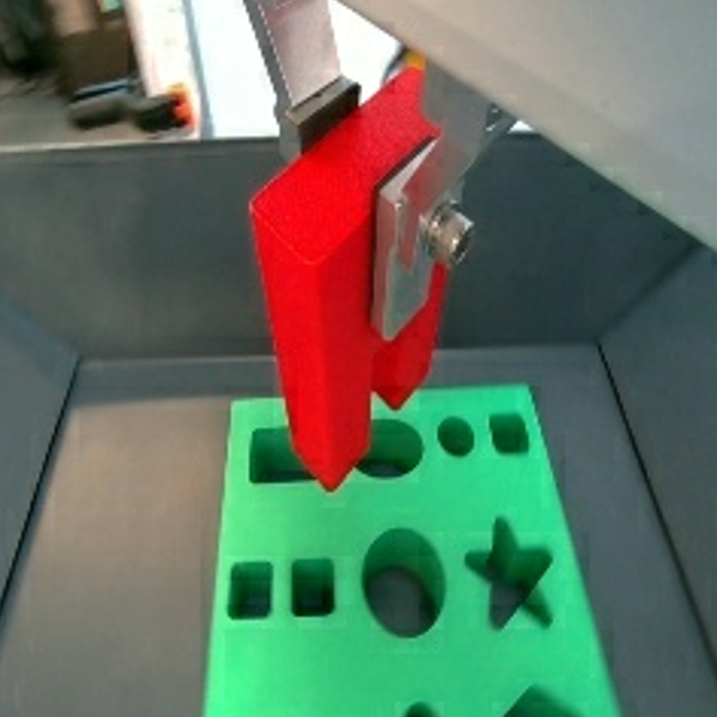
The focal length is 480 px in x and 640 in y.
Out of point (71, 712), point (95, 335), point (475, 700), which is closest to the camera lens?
point (475, 700)

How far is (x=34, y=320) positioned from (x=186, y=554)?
0.723ft

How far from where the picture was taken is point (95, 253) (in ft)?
1.271

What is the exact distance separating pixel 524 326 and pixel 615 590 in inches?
7.12

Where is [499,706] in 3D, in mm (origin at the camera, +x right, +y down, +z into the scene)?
(79, 146, 266)

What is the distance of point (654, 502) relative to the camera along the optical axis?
38.3 centimetres

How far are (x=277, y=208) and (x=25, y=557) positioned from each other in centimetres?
34.6

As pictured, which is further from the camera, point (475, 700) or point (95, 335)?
point (95, 335)

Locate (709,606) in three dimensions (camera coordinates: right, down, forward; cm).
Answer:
(24.2, 12.9, 33.6)

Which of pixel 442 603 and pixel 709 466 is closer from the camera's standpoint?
pixel 442 603

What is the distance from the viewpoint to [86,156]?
354mm

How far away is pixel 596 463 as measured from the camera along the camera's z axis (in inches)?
15.73

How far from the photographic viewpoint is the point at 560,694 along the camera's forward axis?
0.886 feet

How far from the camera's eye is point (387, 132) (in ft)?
0.454

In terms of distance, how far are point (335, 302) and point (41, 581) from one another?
1.093ft

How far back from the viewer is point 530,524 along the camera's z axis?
31.9 cm

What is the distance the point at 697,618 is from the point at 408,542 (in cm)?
20.9

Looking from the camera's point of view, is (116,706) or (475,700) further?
(116,706)

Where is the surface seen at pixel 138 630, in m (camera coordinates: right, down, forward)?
(-0.155, 0.144, 0.324)

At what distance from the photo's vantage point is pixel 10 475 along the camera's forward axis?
1.164ft

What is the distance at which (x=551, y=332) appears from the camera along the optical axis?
0.451m

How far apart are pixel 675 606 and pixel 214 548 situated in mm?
337

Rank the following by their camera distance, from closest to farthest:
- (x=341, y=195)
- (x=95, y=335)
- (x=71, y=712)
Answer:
(x=341, y=195) < (x=71, y=712) < (x=95, y=335)
